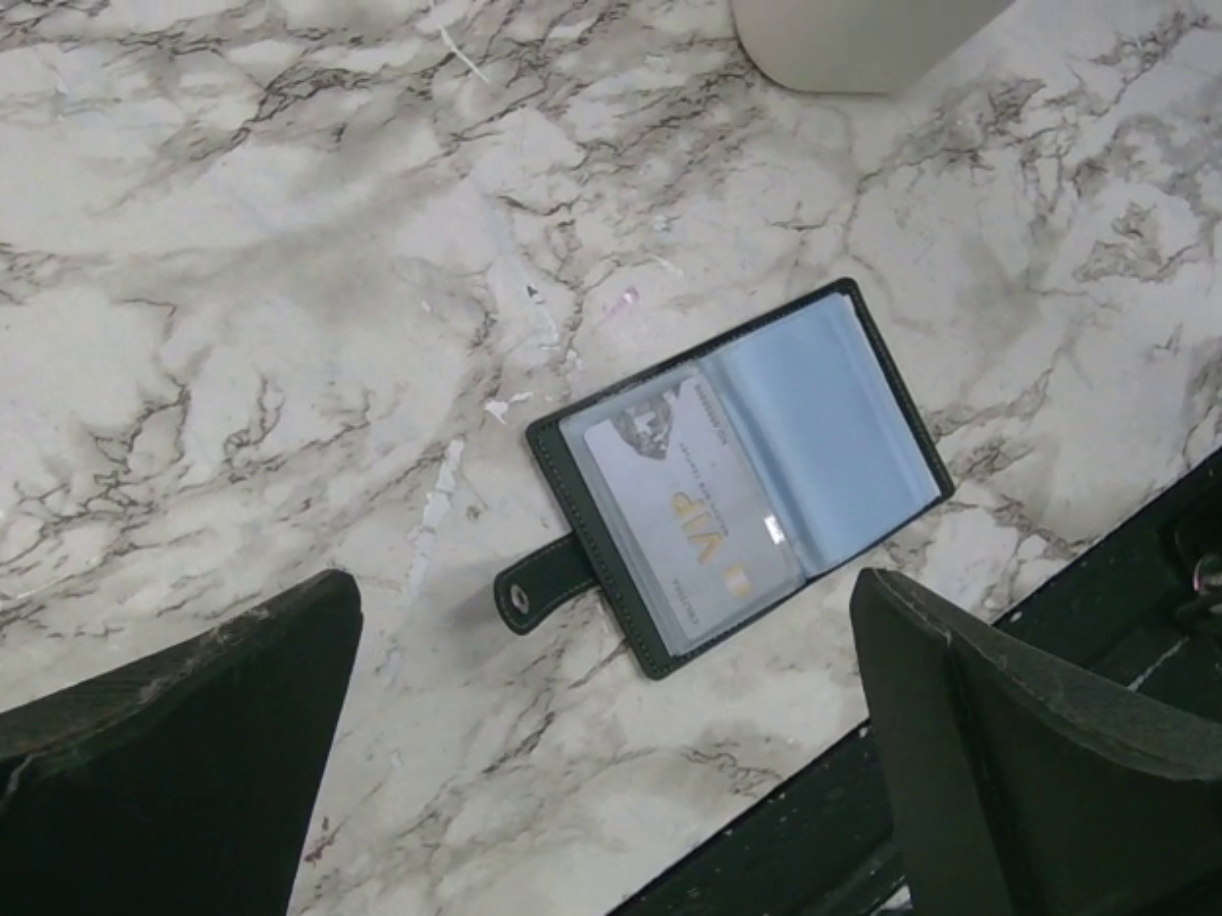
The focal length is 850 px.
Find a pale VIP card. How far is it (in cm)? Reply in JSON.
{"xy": [669, 456], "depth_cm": 31.4}
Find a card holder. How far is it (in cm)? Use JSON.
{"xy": [744, 461], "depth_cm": 32.6}
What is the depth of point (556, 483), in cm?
30.3
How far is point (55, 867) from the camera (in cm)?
7.1
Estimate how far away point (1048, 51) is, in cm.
42.4
